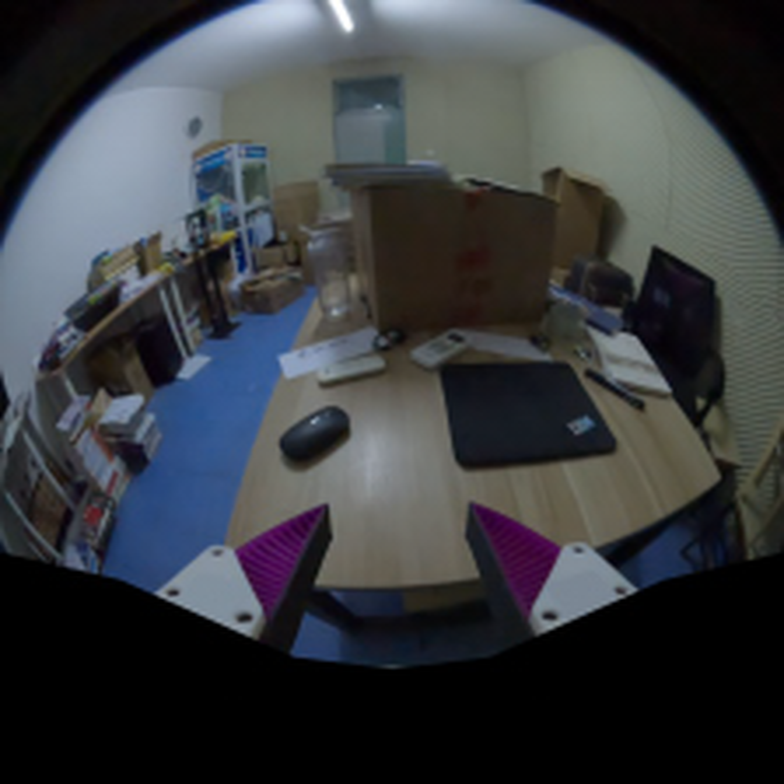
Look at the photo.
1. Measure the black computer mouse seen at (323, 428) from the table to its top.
1.1 inches
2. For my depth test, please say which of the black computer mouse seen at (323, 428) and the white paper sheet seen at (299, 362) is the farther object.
The white paper sheet
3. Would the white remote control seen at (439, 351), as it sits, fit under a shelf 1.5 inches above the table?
Yes
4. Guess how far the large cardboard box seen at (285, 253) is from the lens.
115.4 inches
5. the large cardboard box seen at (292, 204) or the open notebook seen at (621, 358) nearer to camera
The open notebook
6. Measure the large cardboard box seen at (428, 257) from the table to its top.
11.2 inches
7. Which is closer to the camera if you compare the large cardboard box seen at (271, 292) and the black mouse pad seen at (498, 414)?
The black mouse pad
